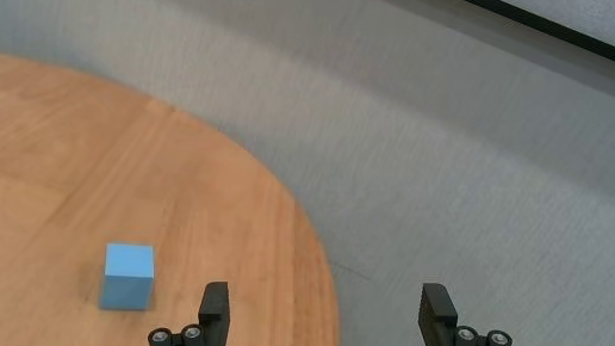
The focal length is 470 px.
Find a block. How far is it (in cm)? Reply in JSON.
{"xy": [129, 273], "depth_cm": 29.4}
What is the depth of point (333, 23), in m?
0.505
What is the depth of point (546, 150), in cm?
49.7
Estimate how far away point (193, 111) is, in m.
0.593
